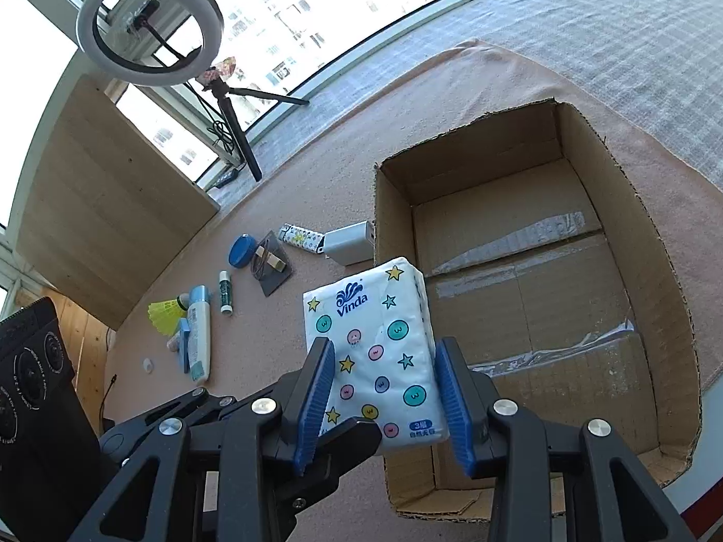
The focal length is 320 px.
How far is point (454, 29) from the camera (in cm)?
45.6
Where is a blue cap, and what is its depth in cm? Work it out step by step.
Pixel: (241, 253)
Edges: (234, 267), (250, 235)
Size in the image = sqrt((250 - 234)^2 + (267 - 235)^2) = 36 px
Real size ≈ 4.8 cm
Distance from the camera = focal length * real size / size in the image = 320 * 4.8 / 36 = 42.7 cm
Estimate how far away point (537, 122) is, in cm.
21.7
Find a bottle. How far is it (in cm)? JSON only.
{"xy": [198, 344], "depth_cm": 35.9}
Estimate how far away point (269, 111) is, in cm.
60.6
